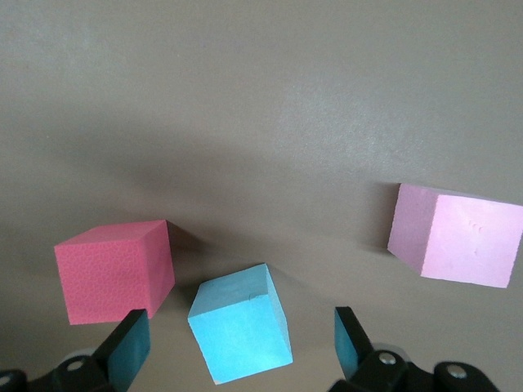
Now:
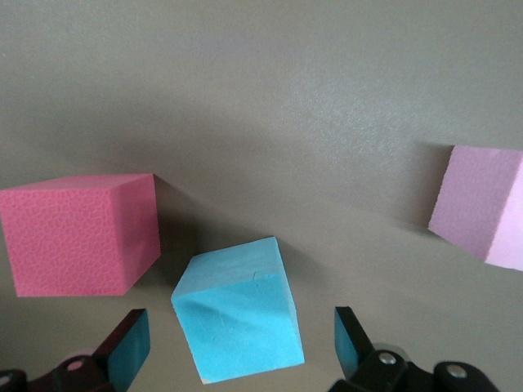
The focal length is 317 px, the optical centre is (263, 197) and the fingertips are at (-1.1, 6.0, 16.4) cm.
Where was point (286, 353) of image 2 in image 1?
[278, 355]
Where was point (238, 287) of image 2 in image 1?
[238, 307]
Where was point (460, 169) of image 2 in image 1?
[404, 203]
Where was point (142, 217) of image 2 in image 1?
[161, 256]
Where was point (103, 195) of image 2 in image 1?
[134, 244]
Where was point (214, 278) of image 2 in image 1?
[219, 300]
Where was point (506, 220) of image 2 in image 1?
[431, 244]
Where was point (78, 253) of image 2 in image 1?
[116, 289]
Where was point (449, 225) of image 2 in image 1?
[400, 247]
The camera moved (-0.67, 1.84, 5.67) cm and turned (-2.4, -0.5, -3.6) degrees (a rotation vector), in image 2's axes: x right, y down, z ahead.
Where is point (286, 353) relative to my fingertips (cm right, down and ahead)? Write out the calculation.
Same point in image 1: (278, 355)
Lens distortion: small
Corrected for the turn = (278, 355) rotated by (2.4, 0.5, 3.6) degrees = (271, 340)
Disparity in x = 271 − 286 = -15 px
Pixels from centre = 271 − 263 = 8 px
Depth = (focal length × move right − pixels from centre × move ahead) / disparity = (317 × (-0.67) − 8 × 5.67) / (-15) = (-212.39 − 45.36) / (-15) = -257.75 / (-15) = 17.2 cm
Right of the camera = (x − centre x) × depth / focal length = (286 − 263) × 17.2 / 317 = 1.2 cm
Down from the camera = (y − centre y) × depth / focal length = (353 − 197) × 17.2 / 317 = 8.5 cm
Offset = (right, down, depth) − fingertips = (1.2, 8.5, 17.2) − (-1.1, 6.0, 16.4) = (2.3, 2.5, 0.8) cm
Between the fingers? no
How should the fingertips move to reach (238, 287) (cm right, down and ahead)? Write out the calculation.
Same point in image 1: (238, 307)
Lens distortion: small
Corrected for the turn = (238, 307) rotated by (2.4, 0.5, 3.6) degrees = (235, 291)
Disparity in y = 291 − 287 = 4 px, too small to triangulate
Depth by eye ≈ 16.4 cm
Right of the camera = (x − centre x) × depth / focal length = (238 − 263) × 16.4 / 317 = -1.3 cm
Down from the camera = (y − centre y) × depth / focal length = (287 − 197) × 16.4 / 317 = 4.7 cm
Offset = (right, down, depth) − fingertips = (-1.3, 4.7, 16.4) − (-1.1, 6.0, 16.4) = (-0.2, -1.3, 0.0) cm
Between the fingers? maybe
